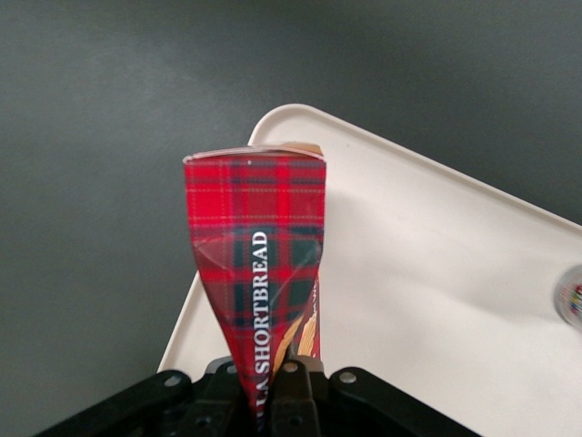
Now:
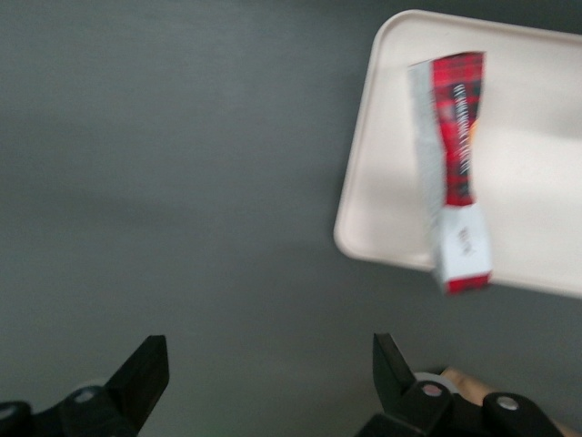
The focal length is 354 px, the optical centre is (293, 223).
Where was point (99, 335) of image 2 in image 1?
out of view
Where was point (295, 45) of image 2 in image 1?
[151, 107]
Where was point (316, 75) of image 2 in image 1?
[172, 153]
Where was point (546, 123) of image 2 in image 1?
[456, 285]
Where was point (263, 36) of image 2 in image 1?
[110, 86]
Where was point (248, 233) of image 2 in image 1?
[23, 352]
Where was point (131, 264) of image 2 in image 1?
out of view
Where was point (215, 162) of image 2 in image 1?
out of view
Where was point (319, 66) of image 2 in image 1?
[178, 142]
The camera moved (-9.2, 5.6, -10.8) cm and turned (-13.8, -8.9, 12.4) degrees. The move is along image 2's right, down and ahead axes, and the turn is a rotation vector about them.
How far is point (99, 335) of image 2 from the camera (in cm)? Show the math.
Same point in image 1: out of view, so can't triangulate
Depth: about 50.2 cm
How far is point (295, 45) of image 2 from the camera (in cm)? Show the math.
Same point in image 1: (151, 107)
Lens distortion: small
With the camera's turn undone = (151, 107) rotated by (13.8, 8.9, -12.4) degrees = (169, 44)
Parallax in x = 169 - 295 = -126 px
Pixels from centre = 169 - 293 = -124 px
Depth = (focal length * move right - pixels from centre * move ahead) / parallax = (354 * (-9.2) - (-124) * (-10.8)) / (-126) = (-3256.8 - 1339.2) / (-126) = -4596 / (-126) = 36.5 cm
